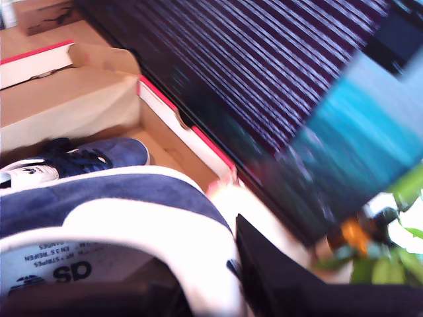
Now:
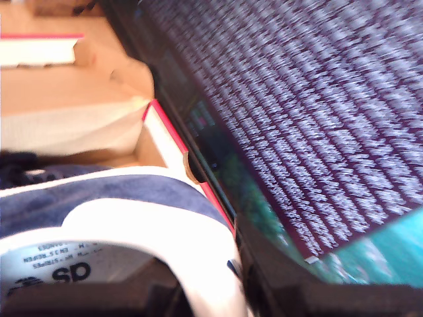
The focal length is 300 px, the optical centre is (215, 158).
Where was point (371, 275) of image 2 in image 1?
[313, 152]
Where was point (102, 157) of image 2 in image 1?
[117, 132]
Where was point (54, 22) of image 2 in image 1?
[45, 35]
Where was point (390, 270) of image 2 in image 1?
[323, 144]
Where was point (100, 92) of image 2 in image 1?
[99, 81]
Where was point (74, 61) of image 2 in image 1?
[71, 63]
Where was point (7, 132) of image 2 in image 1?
[44, 125]
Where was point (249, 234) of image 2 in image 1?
on the gripper
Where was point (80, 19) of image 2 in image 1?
[65, 27]
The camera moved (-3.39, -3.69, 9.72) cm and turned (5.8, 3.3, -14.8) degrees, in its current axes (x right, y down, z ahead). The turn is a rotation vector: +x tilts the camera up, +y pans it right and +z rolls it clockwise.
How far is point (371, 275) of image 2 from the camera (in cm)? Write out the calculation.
Same point in image 1: (313, 152)
Lens distortion: small
With the camera's turn undone = (313, 152) rotated by (-5.8, -3.3, 14.8) degrees = (289, 205)
Disparity in x = 289 − 371 = -82 px
Pixels from centre = 289 − 215 = 74 px
Depth = (focal length × move right − pixels from centre × move ahead) ÷ disparity = (300 × (-3.39) − 74 × 9.72) ÷ (-82) = (-1017 − 719.28) ÷ (-82) = -1736.28 ÷ (-82) = 21.2 cm
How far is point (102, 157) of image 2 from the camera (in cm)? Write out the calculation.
Same point in image 1: (117, 132)
Lens distortion: small
With the camera's turn undone = (117, 132) rotated by (-5.8, -3.3, 14.8) degrees = (105, 135)
Disparity in y = 135 − 157 = -22 px
Pixels from centre = 135 − 158 = -23 px
Depth = (focal length × move down − pixels from centre × move ahead) ÷ disparity = (300 × (-3.69) − (-23) × 9.72) ÷ (-22) = (-1107 − (-223.56)) ÷ (-22) = -883.44 ÷ (-22) = 40.2 cm
